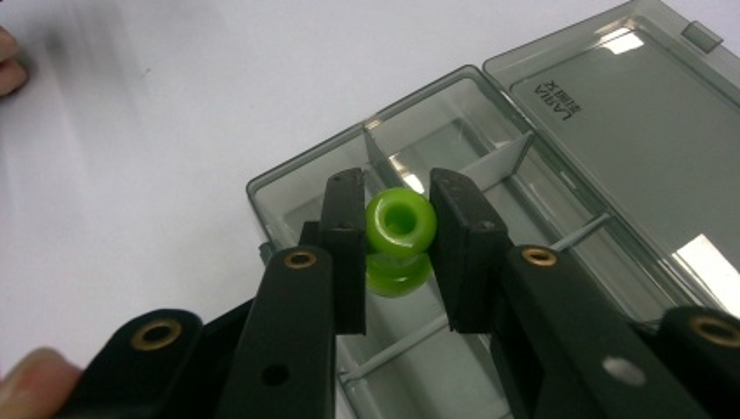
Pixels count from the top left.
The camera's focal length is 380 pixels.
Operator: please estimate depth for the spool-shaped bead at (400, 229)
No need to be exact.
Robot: approx. 10 centimetres
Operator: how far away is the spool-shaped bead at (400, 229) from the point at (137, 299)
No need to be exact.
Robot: approx. 18 centimetres
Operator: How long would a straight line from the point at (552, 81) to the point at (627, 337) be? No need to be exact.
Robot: approx. 21 centimetres
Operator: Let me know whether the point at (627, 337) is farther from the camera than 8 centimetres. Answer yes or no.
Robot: no
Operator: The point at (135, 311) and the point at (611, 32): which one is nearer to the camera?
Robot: the point at (135, 311)
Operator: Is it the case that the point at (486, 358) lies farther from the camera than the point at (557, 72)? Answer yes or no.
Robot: no
